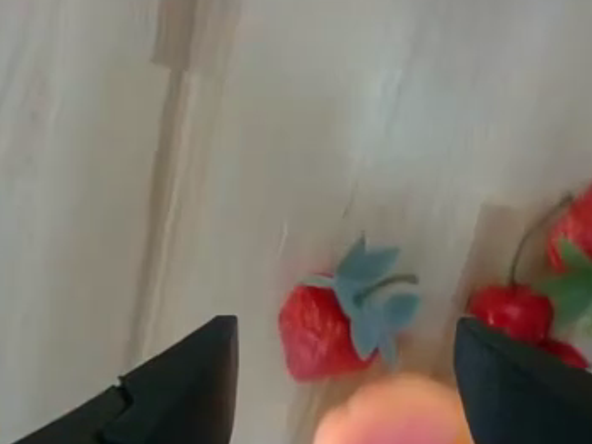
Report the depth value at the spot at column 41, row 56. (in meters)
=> About 0.172 meters.
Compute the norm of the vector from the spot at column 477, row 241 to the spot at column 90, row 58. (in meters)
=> Somewhere around 0.138 meters.
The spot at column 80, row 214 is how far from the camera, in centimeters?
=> It's about 17.9 centimeters away.
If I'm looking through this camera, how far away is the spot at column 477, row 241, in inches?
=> Its depth is about 7.2 inches.
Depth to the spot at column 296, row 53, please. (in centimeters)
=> 17.3 centimeters, roughly.
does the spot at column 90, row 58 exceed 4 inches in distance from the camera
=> yes
